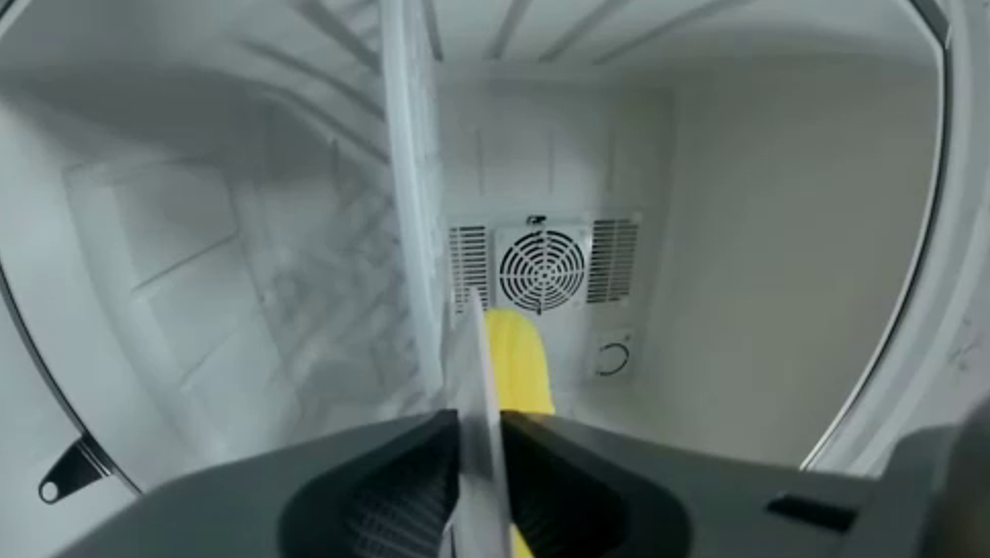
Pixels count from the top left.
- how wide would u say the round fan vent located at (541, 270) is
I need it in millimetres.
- Width-wise, the round fan vent located at (541, 270) comes in at 78 millimetres.
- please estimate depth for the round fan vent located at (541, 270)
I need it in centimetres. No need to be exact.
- The z-distance from the camera to the round fan vent located at (541, 270) is 28 centimetres.
